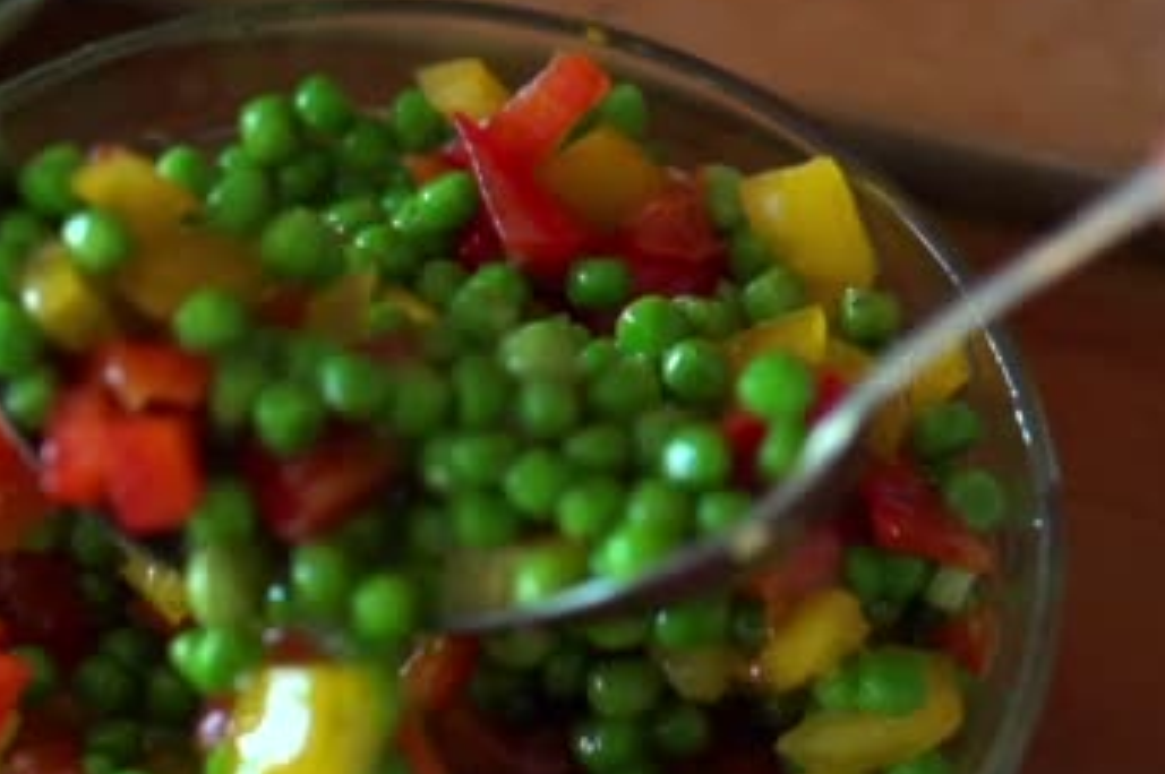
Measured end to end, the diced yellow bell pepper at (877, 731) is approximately 1.0 inches.
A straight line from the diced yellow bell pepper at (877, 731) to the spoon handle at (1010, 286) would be 3.7 inches long.
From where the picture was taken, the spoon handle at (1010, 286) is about 17.2 inches away.
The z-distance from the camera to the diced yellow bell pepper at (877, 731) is 20.2 inches.
